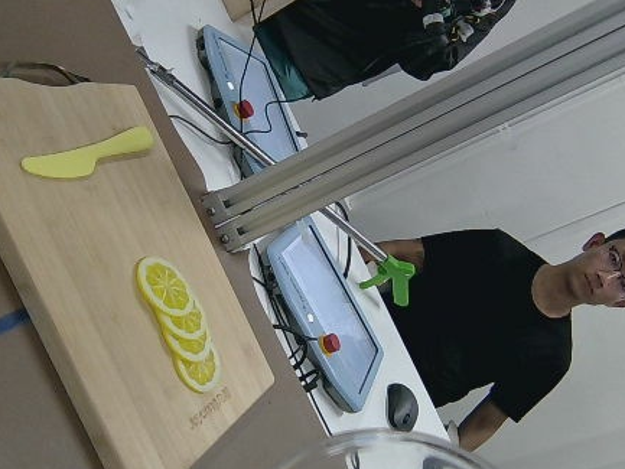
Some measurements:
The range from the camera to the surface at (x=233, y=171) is 1.06 m.
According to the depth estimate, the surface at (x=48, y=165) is 0.51 m from the camera.
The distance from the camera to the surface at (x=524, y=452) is 2.71 m.
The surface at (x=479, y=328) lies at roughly 1.79 m from the camera.
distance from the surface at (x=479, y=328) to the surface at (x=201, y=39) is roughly 1.08 m
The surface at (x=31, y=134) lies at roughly 0.51 m from the camera.
